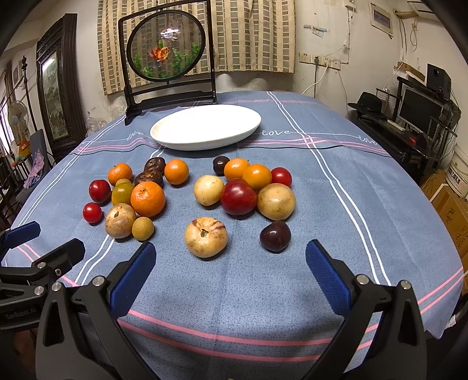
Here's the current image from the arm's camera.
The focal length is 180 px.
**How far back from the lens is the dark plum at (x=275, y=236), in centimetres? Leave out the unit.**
16

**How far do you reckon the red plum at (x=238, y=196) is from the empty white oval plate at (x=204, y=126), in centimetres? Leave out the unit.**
30

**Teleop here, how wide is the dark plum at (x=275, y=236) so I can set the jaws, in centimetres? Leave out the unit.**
3

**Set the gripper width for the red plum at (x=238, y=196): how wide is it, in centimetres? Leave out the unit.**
4

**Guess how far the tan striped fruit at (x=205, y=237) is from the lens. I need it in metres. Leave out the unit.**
0.16

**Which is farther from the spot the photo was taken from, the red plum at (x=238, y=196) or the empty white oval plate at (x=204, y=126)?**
empty white oval plate

